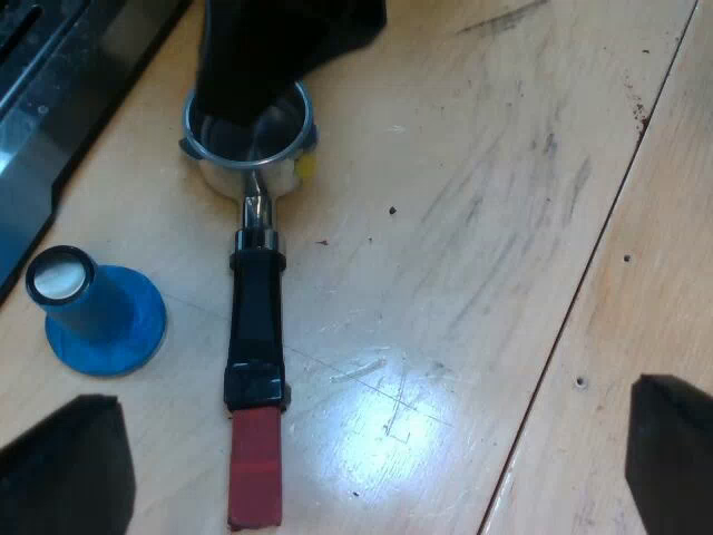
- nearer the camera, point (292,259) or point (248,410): point (248,410)
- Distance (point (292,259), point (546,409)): 0.14 m
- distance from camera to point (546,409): 0.32 m
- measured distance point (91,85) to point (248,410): 0.16 m
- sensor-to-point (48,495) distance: 0.09 m
